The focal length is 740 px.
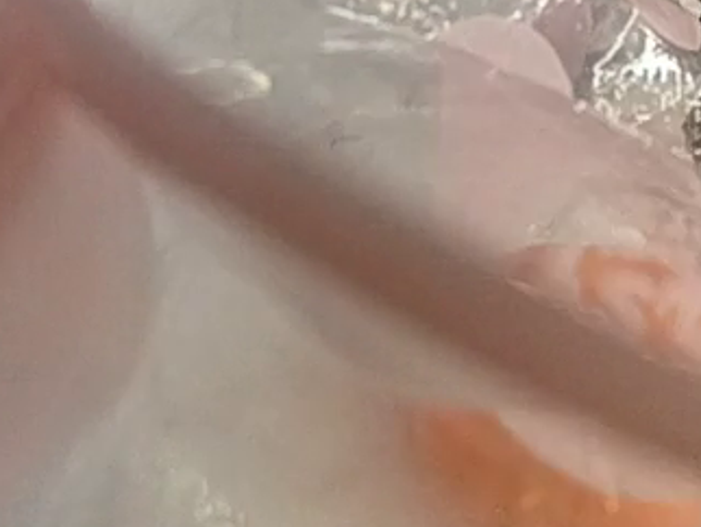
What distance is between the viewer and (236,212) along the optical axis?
0.170 m

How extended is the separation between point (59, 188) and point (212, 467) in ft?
0.234

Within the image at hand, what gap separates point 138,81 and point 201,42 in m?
0.020

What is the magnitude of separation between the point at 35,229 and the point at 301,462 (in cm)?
7.8

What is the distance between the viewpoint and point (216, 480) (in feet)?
0.498

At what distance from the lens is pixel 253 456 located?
0.511 feet

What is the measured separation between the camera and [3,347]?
14.5 centimetres

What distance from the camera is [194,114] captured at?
175 millimetres

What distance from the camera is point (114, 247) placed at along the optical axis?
16.3 cm

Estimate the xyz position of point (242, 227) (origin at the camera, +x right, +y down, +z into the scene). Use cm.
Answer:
(-2.5, -0.8, 16.9)

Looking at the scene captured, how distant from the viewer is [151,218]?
0.169 m

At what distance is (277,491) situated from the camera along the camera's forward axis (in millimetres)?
155

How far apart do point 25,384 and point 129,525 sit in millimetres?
37

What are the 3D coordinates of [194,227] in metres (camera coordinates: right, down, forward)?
(-0.036, -0.008, 0.169)

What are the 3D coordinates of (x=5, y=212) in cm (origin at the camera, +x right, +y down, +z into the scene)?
(-7.8, -1.0, 15.3)

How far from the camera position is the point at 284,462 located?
15.8 centimetres

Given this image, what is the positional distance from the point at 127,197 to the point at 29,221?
0.080ft

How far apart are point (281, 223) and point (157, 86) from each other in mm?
48
